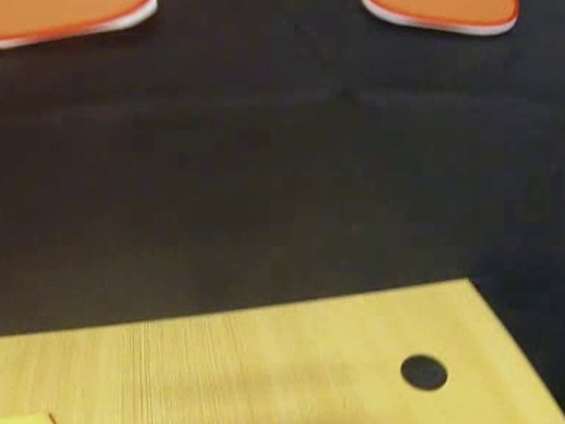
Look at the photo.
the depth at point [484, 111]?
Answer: 42.1 cm
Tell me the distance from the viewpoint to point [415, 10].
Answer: 34.4 cm
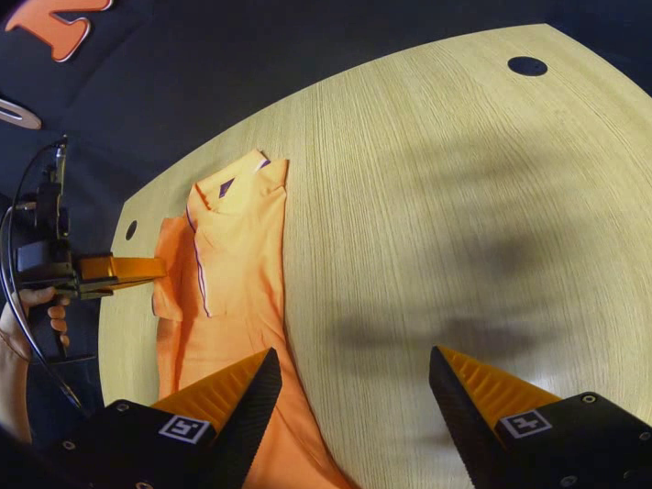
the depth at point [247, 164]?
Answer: 40.5 cm
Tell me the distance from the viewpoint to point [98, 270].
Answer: 27.9 cm
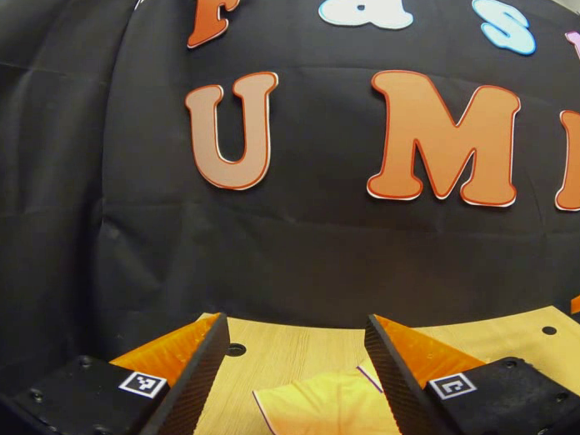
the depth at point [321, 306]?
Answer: 57.2 cm
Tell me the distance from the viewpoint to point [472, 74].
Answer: 33.5 cm
